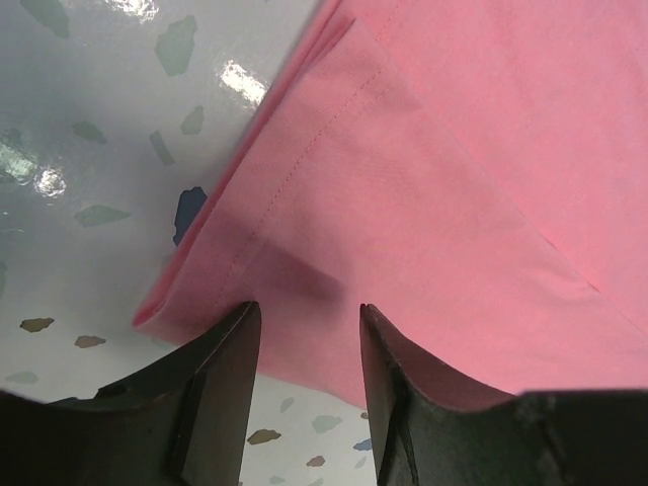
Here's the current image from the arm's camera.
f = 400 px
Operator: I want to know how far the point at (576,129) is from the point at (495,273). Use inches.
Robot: 3.0 inches.
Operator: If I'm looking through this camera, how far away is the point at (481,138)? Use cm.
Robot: 16.3 centimeters.
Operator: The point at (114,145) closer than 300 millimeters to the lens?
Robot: Yes.
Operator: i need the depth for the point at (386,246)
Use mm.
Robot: 164 millimeters.
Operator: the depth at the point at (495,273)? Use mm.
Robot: 196 millimeters.
